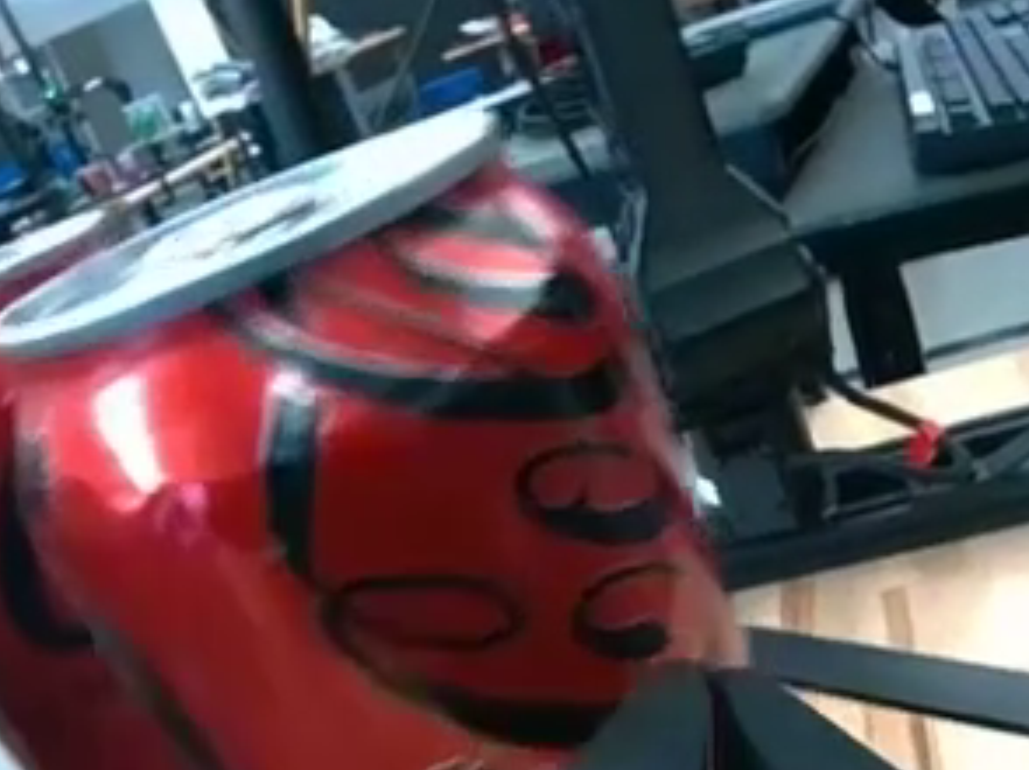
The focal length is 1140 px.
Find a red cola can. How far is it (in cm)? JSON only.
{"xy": [365, 516], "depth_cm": 9.8}
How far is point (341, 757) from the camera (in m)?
0.104
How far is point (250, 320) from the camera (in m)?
0.098
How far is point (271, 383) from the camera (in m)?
0.097
